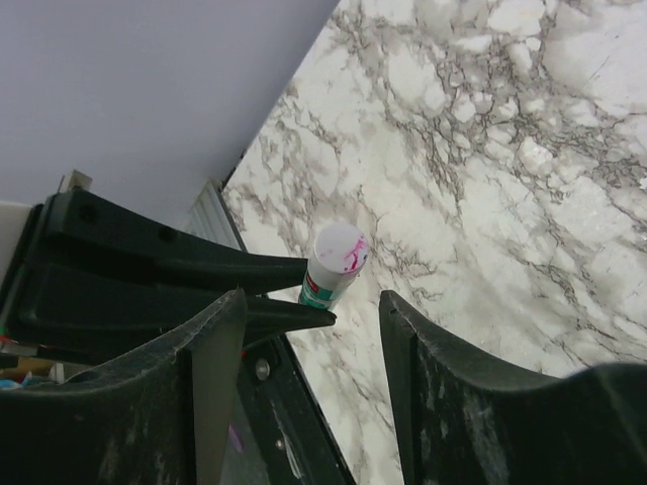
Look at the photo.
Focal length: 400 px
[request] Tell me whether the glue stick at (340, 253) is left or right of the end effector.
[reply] right
